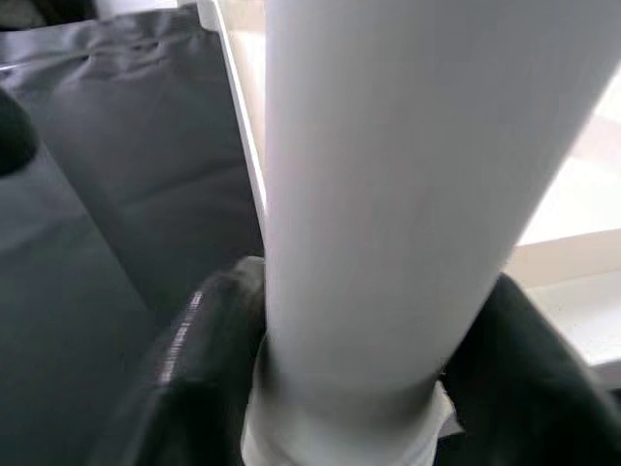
Q: Which sits closer to the camera, the point at (109, 117) or the point at (54, 178), in this frame? Answer in JSON.
A: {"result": "point at (54, 178)"}
Q: Which is farther away in this picture, the point at (277, 275) or the point at (122, 231)? Answer in JSON.
A: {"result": "point at (122, 231)"}
Q: Estimate how far the point at (277, 275) lies from the point at (154, 228) in the physical scene. Report lengths in cm. Answer in JSON.
A: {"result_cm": 18.0}
Q: Next, the distance between the point at (257, 433) and the point at (109, 117). Report lengths in cm. Answer in JSON.
A: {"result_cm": 28.9}
Q: For this image, determine the depth of the point at (154, 228). Report lengths in cm. Answer in JSON.
A: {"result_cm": 21.9}
Q: Along the viewing direction, how far away is the point at (49, 247) in cm? Answer in JSON.
A: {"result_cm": 20.6}
Q: depth from camera for the point at (257, 433)
Report lengths in cm. Answer in JSON.
A: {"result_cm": 7.9}
